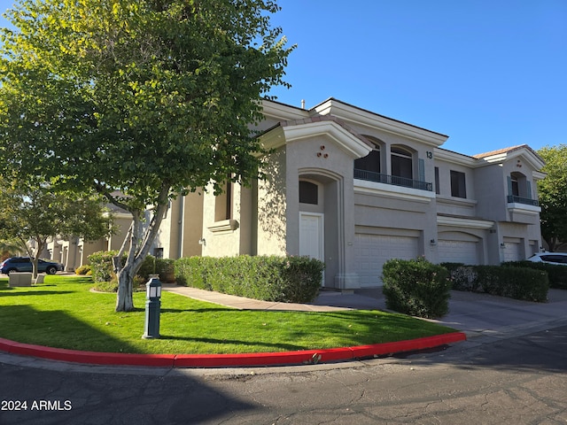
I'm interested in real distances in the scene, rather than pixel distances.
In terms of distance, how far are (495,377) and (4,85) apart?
1147 cm

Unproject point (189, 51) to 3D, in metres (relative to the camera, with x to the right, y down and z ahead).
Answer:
(-2.41, -4.10, 9.46)

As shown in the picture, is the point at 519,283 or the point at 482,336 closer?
the point at 482,336

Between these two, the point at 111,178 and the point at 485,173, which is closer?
the point at 111,178

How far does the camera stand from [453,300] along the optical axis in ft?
43.4

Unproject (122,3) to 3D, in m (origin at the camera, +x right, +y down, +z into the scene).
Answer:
(-3.68, -4.79, 8.48)

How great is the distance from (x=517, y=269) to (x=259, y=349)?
12.8 m

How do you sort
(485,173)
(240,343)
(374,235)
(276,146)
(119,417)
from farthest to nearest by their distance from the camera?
(485,173) → (374,235) → (276,146) → (240,343) → (119,417)

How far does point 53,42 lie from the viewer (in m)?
9.02

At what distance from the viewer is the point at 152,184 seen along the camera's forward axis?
905 centimetres

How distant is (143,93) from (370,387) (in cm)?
724

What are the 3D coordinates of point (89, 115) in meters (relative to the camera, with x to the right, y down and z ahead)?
(-4.65, -2.32, 8.88)

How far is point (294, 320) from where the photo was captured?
26.7ft

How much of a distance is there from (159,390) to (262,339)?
7.74 feet

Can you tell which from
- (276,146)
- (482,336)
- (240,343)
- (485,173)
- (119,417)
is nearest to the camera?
(119,417)

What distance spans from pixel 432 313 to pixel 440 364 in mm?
3942

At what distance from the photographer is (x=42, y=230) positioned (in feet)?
61.9

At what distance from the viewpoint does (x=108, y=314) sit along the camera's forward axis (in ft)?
29.0

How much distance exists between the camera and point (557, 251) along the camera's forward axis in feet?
102

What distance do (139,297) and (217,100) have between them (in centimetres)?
706

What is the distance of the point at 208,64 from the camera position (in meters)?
8.61

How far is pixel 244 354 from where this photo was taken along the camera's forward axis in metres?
5.85
